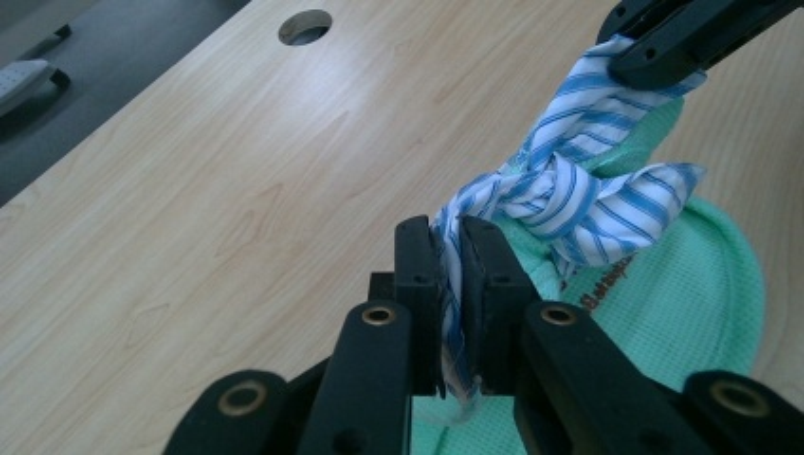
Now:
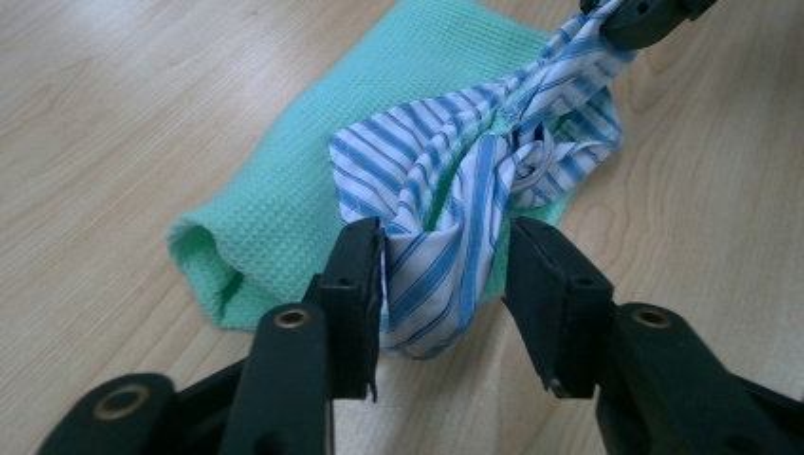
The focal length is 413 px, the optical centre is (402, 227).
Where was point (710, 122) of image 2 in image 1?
out of view
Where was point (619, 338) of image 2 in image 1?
on the gripper
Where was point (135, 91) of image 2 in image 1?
[326, 222]
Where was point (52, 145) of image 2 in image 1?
[265, 274]
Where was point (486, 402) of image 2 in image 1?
out of view
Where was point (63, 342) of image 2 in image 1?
out of view
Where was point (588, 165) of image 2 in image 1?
moved
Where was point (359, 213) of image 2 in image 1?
hidden
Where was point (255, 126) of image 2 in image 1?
hidden
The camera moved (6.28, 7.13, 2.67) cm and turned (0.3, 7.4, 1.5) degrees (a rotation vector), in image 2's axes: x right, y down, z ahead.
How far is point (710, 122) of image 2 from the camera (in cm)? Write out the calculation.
Match in image 1: out of view, so can't triangulate
Estimated depth ≈ 17.4 cm
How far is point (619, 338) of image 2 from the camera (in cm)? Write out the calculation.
Match in image 1: it moves with the camera, so can't triangulate
Estimated depth ≈ 6.4 cm
